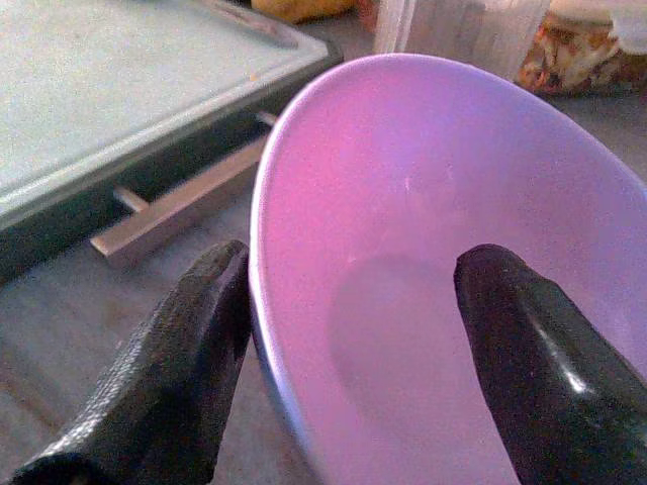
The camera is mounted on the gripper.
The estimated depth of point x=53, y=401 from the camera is 0.119 m.
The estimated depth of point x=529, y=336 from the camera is 0.068 m.
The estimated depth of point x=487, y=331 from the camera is 0.084 m.
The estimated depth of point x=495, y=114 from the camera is 0.138 m.
